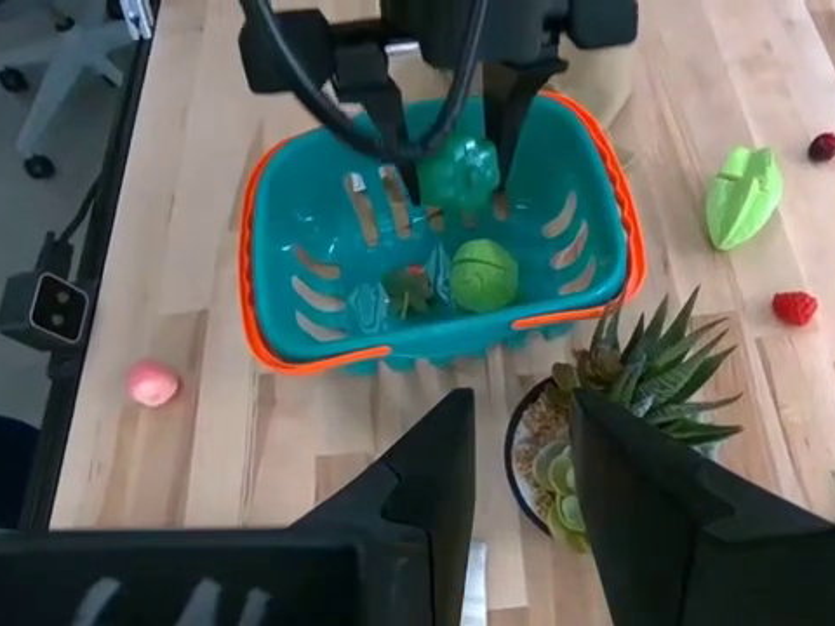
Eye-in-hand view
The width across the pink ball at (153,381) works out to 3 centimetres.
